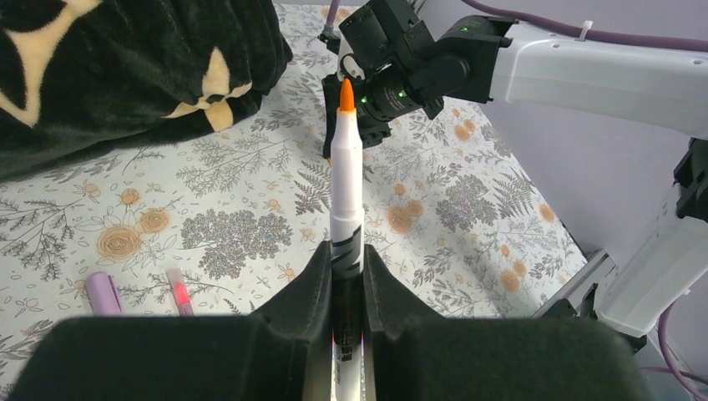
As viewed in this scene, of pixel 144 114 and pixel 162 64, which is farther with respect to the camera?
pixel 144 114

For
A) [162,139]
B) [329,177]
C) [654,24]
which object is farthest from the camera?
[654,24]

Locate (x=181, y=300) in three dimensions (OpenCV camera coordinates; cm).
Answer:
(-18.2, 10.0, 37.2)

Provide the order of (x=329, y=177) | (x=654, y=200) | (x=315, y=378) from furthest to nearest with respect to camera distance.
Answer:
(x=654, y=200) > (x=329, y=177) > (x=315, y=378)

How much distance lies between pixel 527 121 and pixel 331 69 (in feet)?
1.503

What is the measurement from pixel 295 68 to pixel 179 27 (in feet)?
0.939

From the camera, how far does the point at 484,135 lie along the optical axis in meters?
0.760

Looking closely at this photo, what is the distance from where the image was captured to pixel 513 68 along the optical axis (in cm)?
30.9

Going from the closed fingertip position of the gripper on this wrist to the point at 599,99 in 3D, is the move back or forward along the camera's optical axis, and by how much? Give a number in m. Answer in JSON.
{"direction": "forward", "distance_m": 0.145}

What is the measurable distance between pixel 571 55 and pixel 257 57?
0.344 meters

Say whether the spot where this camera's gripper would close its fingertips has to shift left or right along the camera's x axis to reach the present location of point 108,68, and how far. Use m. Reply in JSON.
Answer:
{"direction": "left", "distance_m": 0.219}

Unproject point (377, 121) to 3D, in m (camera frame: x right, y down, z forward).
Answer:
(0.027, -0.101, 0.438)

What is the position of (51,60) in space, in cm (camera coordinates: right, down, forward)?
(-24.3, -11.5, 28.4)

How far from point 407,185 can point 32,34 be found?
0.476 metres

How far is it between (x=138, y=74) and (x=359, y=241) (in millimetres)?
342

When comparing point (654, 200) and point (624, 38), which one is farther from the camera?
point (654, 200)

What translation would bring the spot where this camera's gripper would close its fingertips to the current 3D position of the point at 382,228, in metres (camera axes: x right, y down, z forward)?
(0.042, 0.017, 0.387)

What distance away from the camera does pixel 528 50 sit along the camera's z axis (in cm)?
29.9

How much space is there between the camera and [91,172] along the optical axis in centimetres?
39.8

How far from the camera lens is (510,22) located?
0.331 m

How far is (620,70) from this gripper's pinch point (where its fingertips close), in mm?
273

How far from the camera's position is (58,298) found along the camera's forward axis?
1.103 feet

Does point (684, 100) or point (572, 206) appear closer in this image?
point (684, 100)

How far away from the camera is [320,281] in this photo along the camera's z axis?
101mm

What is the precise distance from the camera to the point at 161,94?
372 millimetres

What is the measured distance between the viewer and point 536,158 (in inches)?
31.87

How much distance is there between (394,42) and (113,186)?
34.5 centimetres
